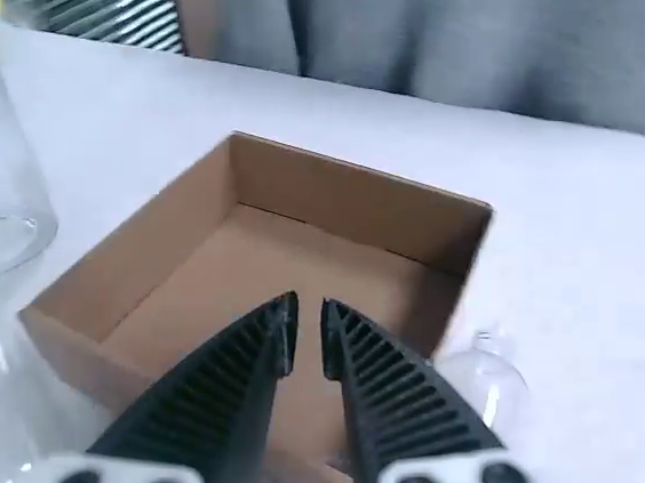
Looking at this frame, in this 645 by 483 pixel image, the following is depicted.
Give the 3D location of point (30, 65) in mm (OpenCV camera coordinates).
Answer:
(-323, -195, 583)

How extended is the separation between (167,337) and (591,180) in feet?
1.136

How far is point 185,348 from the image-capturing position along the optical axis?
0.911 ft

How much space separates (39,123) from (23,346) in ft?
0.895

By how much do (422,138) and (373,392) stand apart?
0.395 metres

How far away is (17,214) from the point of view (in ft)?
1.218

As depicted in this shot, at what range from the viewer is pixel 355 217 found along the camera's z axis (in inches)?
13.06

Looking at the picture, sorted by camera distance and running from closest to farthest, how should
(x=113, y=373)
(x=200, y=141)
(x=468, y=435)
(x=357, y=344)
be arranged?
1. (x=468, y=435)
2. (x=357, y=344)
3. (x=113, y=373)
4. (x=200, y=141)

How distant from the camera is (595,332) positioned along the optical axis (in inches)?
11.60

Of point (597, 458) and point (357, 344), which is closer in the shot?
point (357, 344)

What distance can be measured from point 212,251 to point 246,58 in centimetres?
30.4

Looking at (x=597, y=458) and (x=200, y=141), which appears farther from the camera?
(x=200, y=141)

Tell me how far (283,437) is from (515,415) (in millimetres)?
114

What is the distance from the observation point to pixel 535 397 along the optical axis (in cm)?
26.0

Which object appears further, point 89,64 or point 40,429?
point 89,64

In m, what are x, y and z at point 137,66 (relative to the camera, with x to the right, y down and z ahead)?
(-0.204, -0.194, 0.581)

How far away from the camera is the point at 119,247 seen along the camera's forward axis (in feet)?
0.905

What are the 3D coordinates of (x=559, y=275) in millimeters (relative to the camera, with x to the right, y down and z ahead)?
(154, 22, 331)

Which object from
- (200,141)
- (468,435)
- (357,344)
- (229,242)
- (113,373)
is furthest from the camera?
(200,141)

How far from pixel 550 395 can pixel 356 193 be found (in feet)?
0.510

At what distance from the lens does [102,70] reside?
0.573 m

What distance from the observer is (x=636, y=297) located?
1.041 ft

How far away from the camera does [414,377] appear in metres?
0.103
